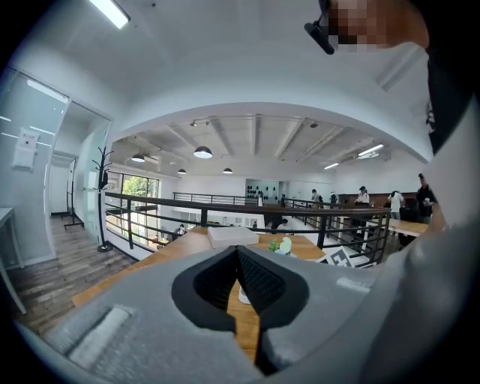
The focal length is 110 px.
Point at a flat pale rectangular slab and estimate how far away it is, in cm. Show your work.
Position in the image: (232, 234)
Endpoints: (208, 237), (258, 237)
Size in pixels = 258 − 208 = 50 px
Real size ≈ 33.7 cm
Depth = focal length × real size ÷ size in pixels = 110 × 33.7 ÷ 50 = 74.1 cm
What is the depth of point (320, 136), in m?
3.89
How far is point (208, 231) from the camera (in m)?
0.81
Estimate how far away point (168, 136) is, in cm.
435.2
